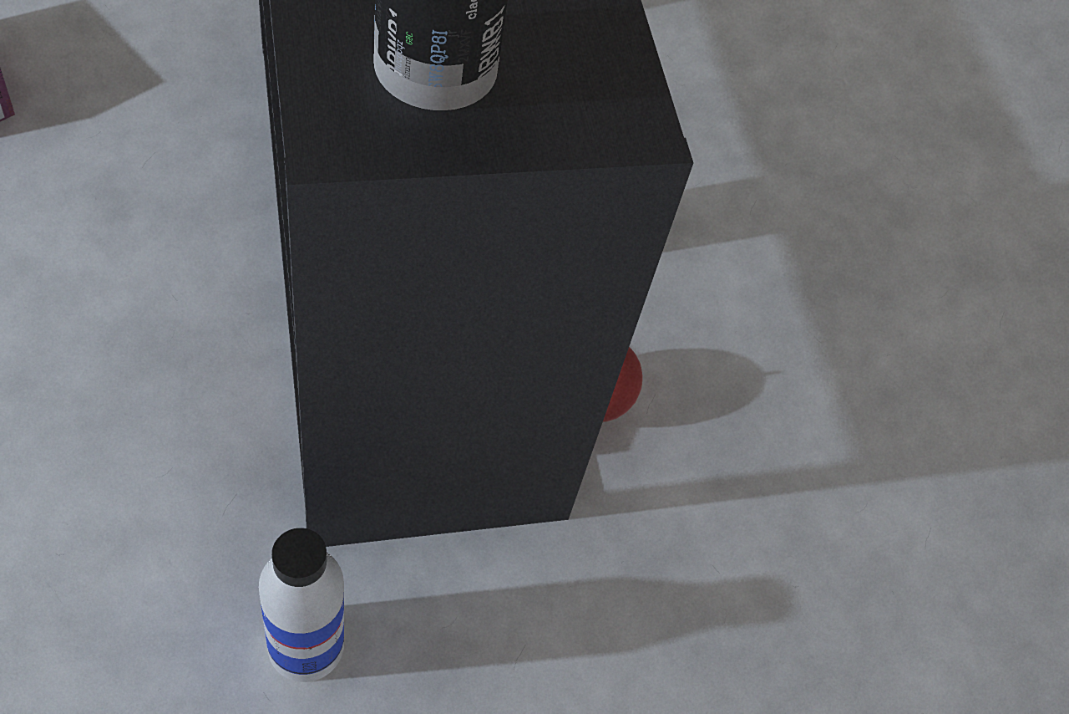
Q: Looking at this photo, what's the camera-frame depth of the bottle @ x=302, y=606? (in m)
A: 0.715
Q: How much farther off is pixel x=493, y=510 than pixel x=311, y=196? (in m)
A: 0.312
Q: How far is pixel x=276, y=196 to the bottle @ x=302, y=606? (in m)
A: 0.413
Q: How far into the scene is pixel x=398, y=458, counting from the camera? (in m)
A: 0.771
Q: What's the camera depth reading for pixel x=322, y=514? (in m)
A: 0.819
